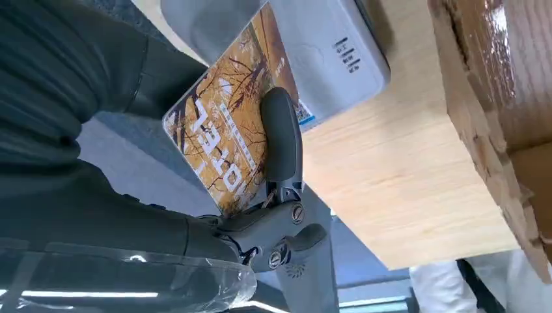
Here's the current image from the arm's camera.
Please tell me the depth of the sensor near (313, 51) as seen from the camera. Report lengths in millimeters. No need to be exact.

164 millimeters

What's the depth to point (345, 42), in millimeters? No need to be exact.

160 millimeters

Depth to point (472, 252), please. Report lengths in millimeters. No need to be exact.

459 millimeters

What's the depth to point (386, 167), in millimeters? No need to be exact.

288 millimeters

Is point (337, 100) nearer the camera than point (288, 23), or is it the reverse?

point (288, 23)

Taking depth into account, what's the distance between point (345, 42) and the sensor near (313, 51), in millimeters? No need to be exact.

19 millimeters

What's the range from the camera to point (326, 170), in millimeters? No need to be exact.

293 millimeters

